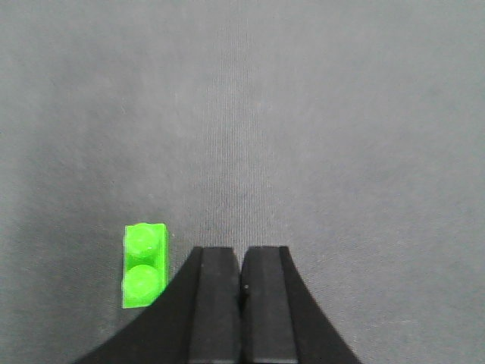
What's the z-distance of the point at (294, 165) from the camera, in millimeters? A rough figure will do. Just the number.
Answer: 378
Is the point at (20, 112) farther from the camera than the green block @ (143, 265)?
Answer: yes
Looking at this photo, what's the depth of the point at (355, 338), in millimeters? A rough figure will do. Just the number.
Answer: 314
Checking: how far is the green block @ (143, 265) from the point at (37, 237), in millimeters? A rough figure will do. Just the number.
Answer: 106
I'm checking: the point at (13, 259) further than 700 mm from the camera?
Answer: no
